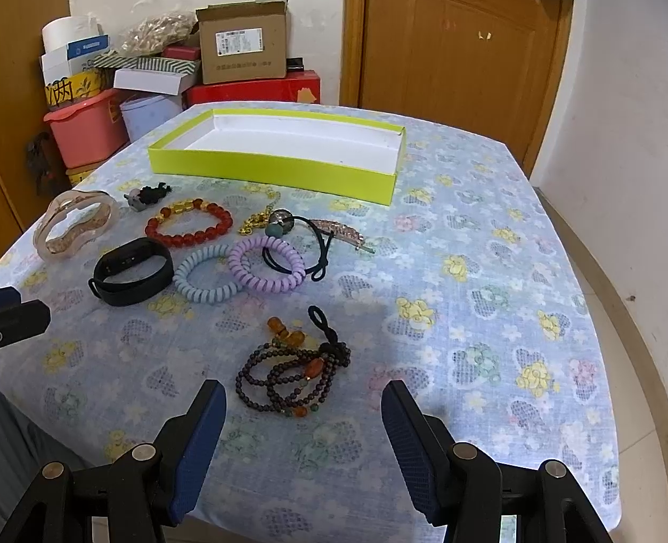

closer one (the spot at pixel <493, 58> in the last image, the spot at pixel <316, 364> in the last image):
The spot at pixel <316, 364> in the last image.
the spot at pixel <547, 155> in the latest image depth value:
1.226 m.
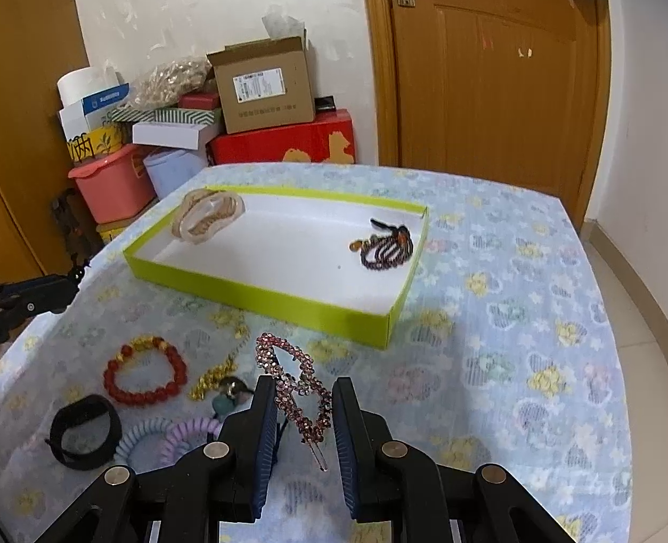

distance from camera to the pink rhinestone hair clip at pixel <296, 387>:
0.125 m.
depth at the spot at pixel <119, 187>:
0.774 m.
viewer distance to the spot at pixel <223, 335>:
0.237 m.
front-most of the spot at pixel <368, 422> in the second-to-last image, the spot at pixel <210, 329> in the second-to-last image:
The spot at pixel <368, 422> in the second-to-last image.
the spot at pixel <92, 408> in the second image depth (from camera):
0.173 m.
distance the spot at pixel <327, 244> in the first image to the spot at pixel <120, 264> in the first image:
0.160 m.
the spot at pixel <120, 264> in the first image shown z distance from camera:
0.212 m.
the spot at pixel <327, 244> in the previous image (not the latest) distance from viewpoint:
0.244 m.
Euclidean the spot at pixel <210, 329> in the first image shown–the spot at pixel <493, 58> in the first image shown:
1.307 m.
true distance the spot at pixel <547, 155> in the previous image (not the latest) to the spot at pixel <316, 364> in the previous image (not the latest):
1.588 m.
